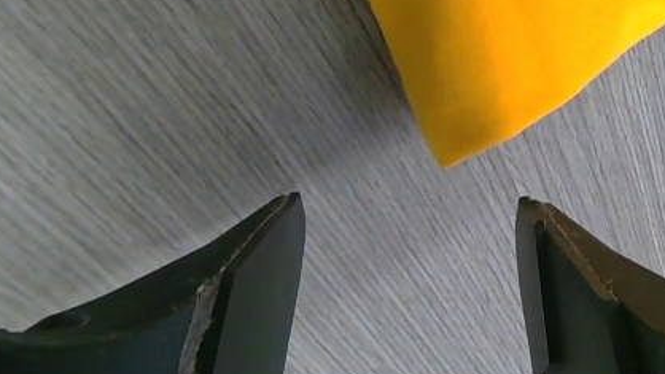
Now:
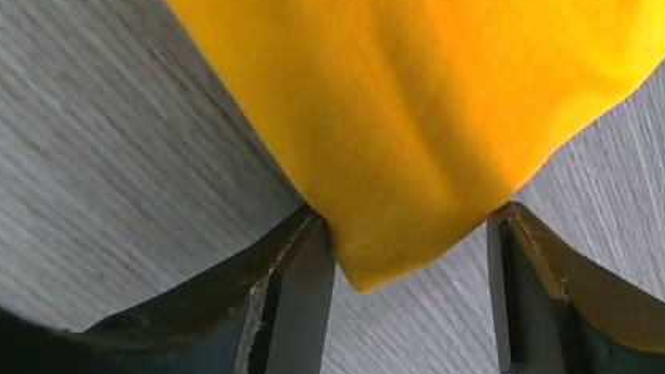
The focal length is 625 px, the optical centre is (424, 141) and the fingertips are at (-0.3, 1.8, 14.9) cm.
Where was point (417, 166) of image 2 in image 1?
[513, 38]
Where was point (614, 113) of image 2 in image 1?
out of view
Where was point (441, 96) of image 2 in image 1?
out of view
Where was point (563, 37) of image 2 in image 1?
out of view
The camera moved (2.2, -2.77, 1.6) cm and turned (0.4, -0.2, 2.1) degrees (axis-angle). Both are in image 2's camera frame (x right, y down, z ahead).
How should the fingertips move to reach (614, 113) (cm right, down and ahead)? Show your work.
Same point in image 1: out of view, so can't triangulate
Depth by eye ≈ 19.4 cm
Right of the camera = (x - centre x) · depth / focal length = (614 - 424) · 19.4 / 625 = 5.9 cm
Down from the camera = (y - centre y) · depth / focal length = (113 - 141) · 19.4 / 625 = -0.9 cm
Offset = (right, down, depth) - fingertips = (5.9, -0.9, 19.4) - (-0.3, 1.8, 14.9) = (6.2, -2.7, 4.5) cm
Would closing now pinch that exact spot? no
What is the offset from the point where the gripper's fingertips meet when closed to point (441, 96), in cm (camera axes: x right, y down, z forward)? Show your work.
Same point in image 1: out of view, so can't triangulate
Depth by eye ≈ 13.4 cm
Right of the camera = (x - centre x) · depth / focal length = (441 - 424) · 13.4 / 625 = 0.4 cm
Down from the camera = (y - centre y) · depth / focal length = (96 - 141) · 13.4 / 625 = -1.0 cm
Offset = (right, down, depth) - fingertips = (0.4, -1.0, 13.4) - (-0.3, 1.8, 14.9) = (0.7, -2.8, -1.5) cm
Would closing now pinch that exact spot? no
